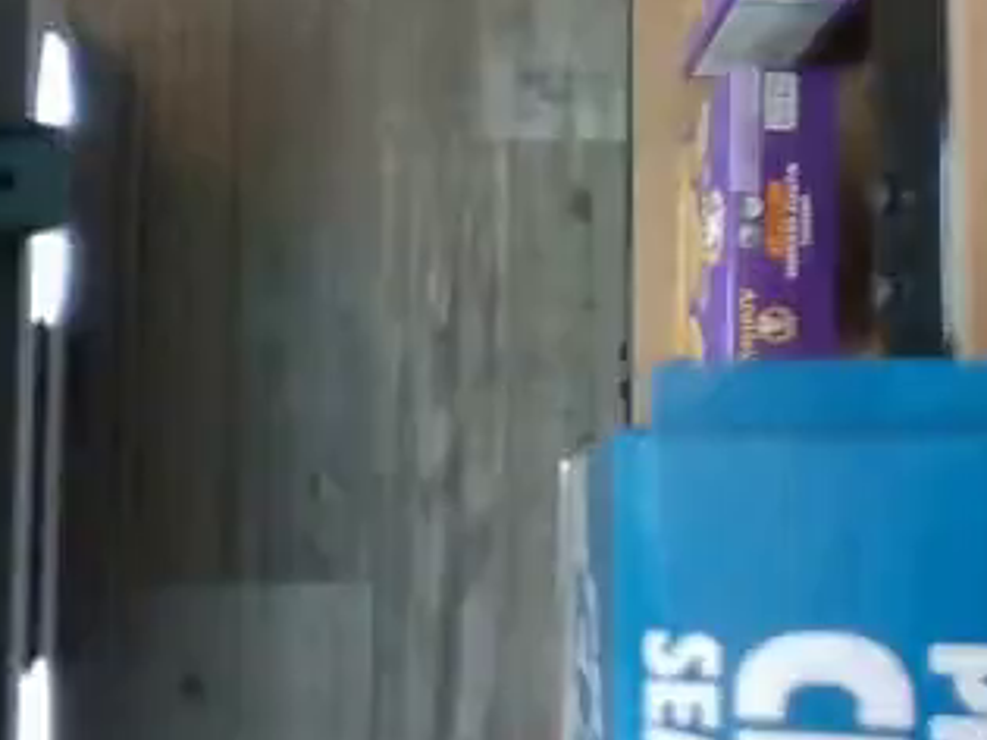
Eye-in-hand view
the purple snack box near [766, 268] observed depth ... 79.9 centimetres
